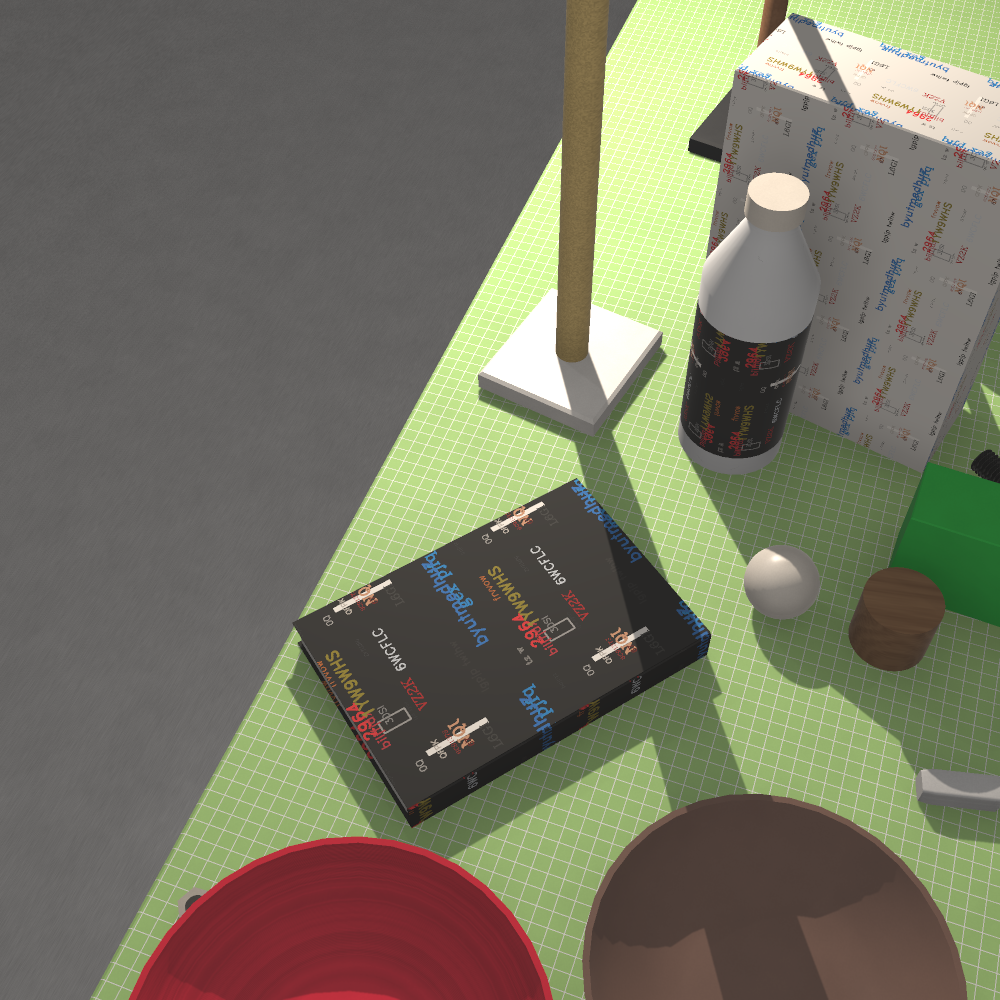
What's the range from the camera to the cylinder at [896, 618]? (Unit: cm) 62.5 cm
What's the range from the camera to the ball at [781, 582]? (Unit: cm) 64.0 cm
What's the range from the camera to the bottle at [750, 332]? (Unit: cm) 64.1 cm
What's the range from the camera to the surface at [741, 365]? (Unit: cm) 66.0 cm
What's the range from the camera to the box at [877, 224]? (Unit: cm) 63.0 cm
